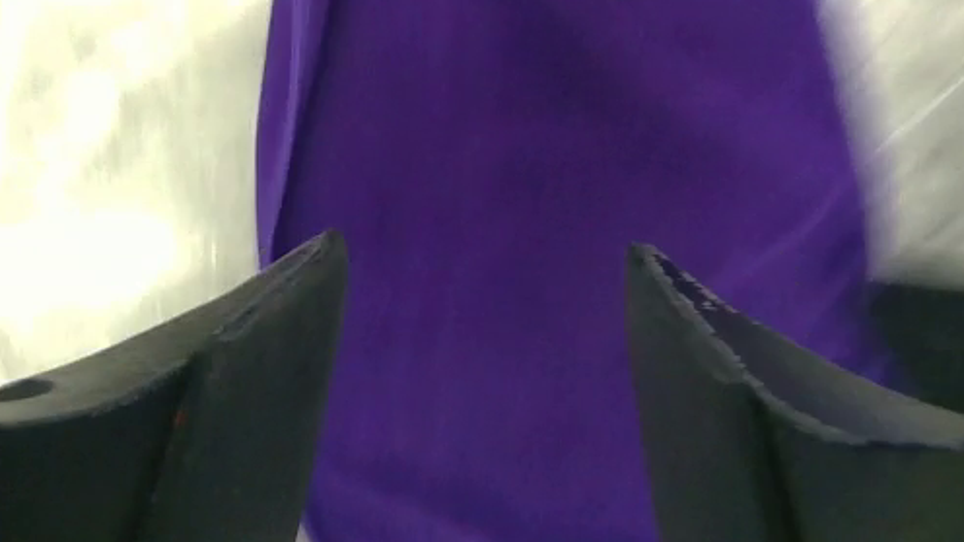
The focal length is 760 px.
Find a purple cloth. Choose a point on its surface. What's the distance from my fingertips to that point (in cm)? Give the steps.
Where the fingertips would meet: at (482, 256), depth: about 14.9 cm
Purple cloth: at (547, 59), depth: about 28.6 cm
Ahead = object depth - fingertip depth = 28.6 - 14.9 = 13.7 cm
Right of the fingertips: about 1.9 cm
Down from the fingertips: about -5.8 cm
Straight-line distance = sqrt(ahead^2 + right^2 + down^2) = sqrt(13.7^2 + 1.9^2 + (-5.8)^2) = 15.0 cm
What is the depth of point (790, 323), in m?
0.343
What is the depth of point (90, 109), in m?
0.246
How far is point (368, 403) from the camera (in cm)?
29.3
